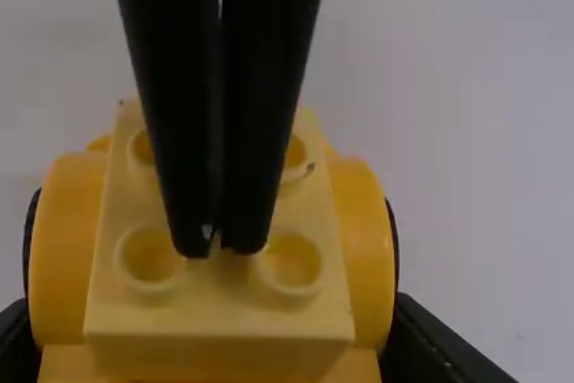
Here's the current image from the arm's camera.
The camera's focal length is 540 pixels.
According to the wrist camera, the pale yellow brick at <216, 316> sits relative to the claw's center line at 2.8 centimeters up.
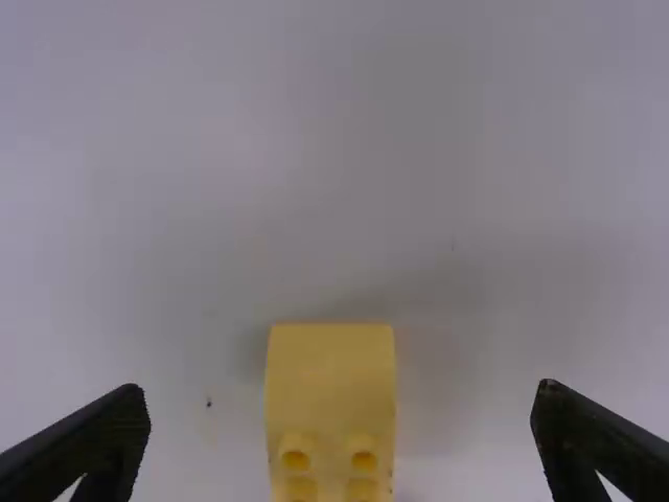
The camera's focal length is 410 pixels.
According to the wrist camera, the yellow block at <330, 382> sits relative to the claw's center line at 0.8 centimeters up.
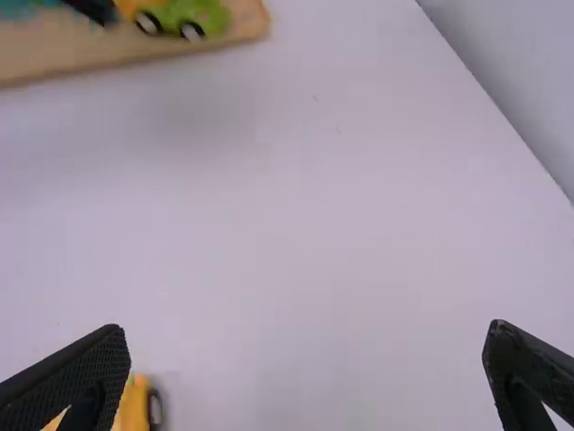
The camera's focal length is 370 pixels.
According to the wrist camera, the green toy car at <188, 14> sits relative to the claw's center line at 8.6 centimeters up.
